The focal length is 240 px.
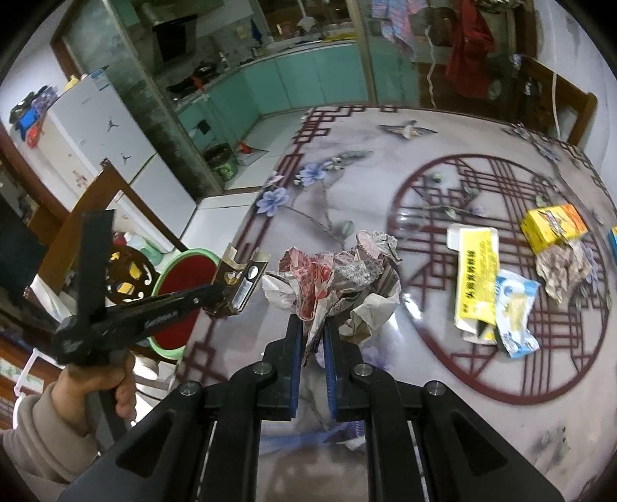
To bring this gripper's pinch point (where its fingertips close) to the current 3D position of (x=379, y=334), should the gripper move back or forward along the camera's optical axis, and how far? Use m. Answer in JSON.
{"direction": "forward", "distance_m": 0.111}

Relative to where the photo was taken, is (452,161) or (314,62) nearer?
(452,161)

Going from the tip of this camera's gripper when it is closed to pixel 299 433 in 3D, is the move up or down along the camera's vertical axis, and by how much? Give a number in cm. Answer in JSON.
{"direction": "down", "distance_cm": 14.5}

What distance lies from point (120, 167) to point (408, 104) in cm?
168.3

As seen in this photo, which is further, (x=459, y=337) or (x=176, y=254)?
(x=176, y=254)

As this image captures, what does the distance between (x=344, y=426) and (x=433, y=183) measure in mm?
359

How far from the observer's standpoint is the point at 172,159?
1.516 m

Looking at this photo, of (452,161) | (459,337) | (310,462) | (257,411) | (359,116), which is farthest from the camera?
(359,116)

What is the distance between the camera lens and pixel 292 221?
0.360 m

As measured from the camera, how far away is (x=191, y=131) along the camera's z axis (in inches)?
62.30

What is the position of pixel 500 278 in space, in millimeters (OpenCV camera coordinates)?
(208, 19, 196)

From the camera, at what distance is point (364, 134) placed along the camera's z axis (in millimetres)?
450

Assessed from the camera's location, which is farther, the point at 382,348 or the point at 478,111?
the point at 478,111

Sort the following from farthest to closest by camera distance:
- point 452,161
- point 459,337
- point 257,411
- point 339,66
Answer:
point 339,66, point 452,161, point 459,337, point 257,411

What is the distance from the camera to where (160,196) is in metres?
1.424

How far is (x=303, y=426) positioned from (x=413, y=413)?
19.5cm

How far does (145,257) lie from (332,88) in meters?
2.401

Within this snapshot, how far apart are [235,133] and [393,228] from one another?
2353 mm

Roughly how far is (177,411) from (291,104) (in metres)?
2.864

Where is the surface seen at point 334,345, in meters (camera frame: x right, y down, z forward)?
(0.010, 0.034, 0.092)

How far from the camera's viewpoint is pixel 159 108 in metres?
1.099

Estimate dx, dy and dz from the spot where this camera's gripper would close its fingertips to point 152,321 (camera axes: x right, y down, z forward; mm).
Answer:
(-111, 6, 8)

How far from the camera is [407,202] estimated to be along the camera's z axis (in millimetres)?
324

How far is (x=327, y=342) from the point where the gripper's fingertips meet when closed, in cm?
3.3

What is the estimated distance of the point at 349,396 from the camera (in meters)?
0.068

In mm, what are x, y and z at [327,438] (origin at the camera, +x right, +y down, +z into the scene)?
(19, 181, 193)

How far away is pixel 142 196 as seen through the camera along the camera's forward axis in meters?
1.265
